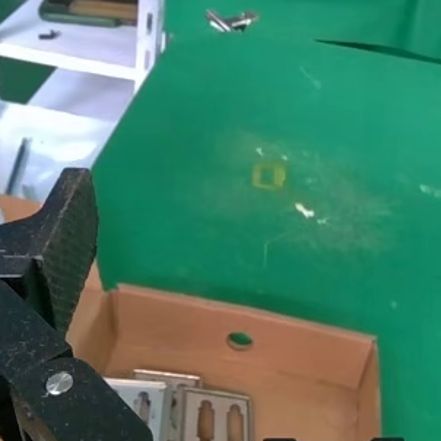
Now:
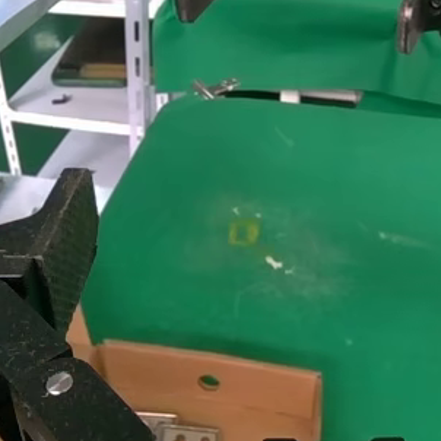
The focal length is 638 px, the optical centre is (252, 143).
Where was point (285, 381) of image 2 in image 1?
[329, 344]
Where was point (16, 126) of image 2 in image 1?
out of view
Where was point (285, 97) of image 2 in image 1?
hidden
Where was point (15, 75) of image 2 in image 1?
out of view
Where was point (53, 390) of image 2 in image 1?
on the gripper
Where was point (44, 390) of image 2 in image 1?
on the gripper
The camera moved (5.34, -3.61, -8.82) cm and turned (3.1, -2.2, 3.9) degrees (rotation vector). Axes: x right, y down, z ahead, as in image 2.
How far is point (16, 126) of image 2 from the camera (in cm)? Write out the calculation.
Same point in image 1: out of view, so can't triangulate
Depth: about 211.2 cm
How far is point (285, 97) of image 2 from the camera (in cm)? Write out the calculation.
Same point in image 1: hidden, so can't triangulate
Depth: about 142.9 cm
